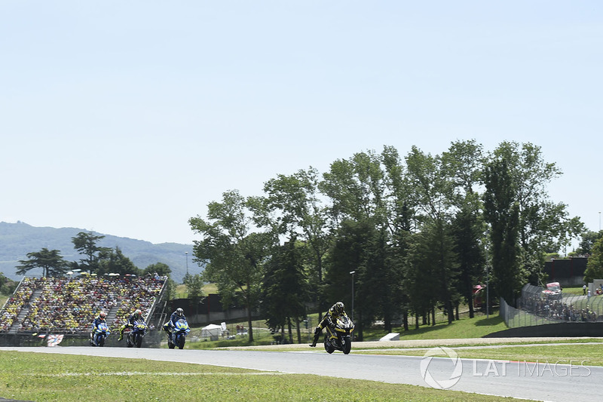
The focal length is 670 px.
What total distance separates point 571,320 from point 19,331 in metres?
54.2

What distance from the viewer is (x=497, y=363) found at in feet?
71.7

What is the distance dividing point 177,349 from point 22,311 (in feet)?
187

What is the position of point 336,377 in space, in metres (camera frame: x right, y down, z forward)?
(0.97, 4.87, 18.52)

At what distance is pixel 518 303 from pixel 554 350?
34375 mm

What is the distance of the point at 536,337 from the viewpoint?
4378 centimetres

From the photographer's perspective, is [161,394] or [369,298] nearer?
[161,394]

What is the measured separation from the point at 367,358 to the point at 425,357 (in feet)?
7.45

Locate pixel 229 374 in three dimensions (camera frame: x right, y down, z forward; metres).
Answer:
(-2.01, 4.85, 18.73)

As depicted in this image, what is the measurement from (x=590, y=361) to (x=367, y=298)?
161ft

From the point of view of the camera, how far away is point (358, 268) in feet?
242

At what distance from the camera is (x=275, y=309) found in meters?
77.5

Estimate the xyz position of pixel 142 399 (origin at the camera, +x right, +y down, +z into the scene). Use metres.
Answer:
(-3.21, 3.99, 13.48)

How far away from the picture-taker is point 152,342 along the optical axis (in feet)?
159

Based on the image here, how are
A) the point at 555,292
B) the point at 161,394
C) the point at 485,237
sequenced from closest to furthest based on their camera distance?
1. the point at 161,394
2. the point at 555,292
3. the point at 485,237

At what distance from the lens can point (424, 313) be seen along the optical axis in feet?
239

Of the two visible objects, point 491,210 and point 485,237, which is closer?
point 491,210

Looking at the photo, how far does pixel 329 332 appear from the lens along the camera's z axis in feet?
76.4

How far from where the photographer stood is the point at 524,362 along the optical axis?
2234cm

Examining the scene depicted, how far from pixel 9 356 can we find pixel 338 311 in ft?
41.9

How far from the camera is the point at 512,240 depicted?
6688 centimetres

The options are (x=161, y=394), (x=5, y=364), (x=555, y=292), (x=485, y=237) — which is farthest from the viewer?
(x=485, y=237)
